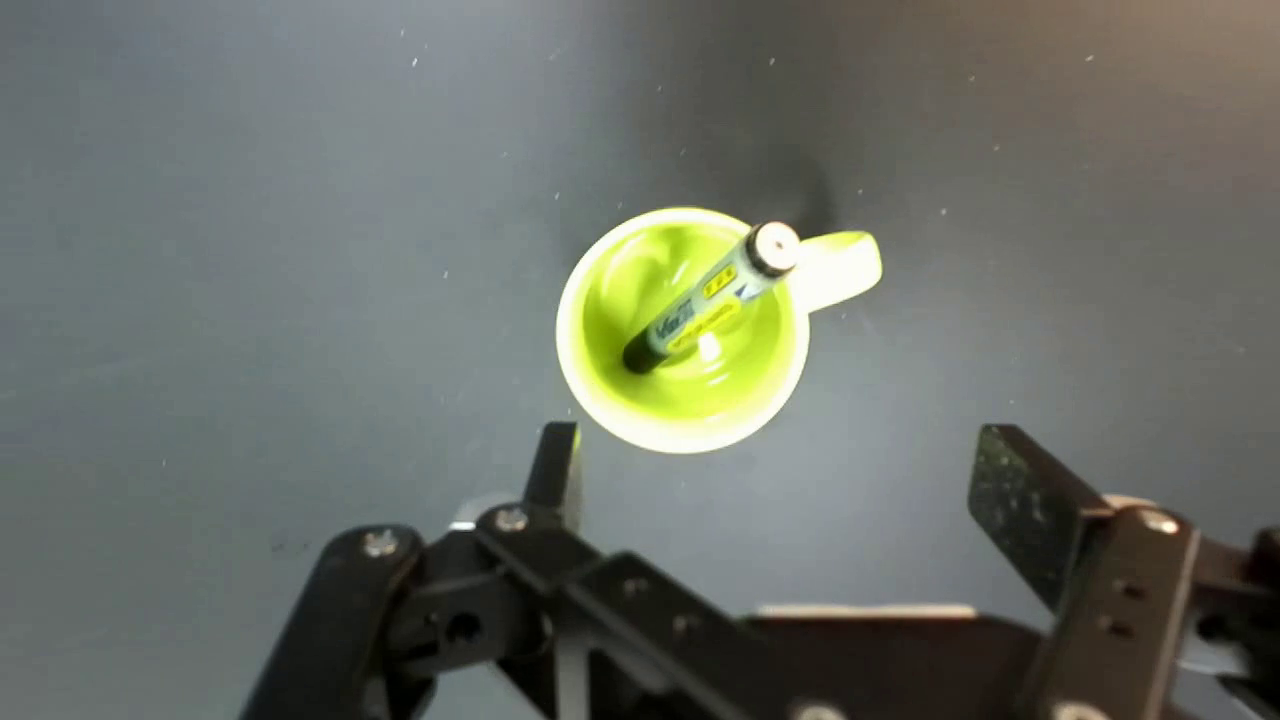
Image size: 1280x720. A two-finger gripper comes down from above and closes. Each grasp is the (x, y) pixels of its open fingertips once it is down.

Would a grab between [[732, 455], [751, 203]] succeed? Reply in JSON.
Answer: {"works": true}

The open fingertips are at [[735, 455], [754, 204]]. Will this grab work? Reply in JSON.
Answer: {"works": true}

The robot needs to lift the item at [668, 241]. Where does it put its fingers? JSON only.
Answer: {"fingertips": [[733, 204], [733, 458]]}

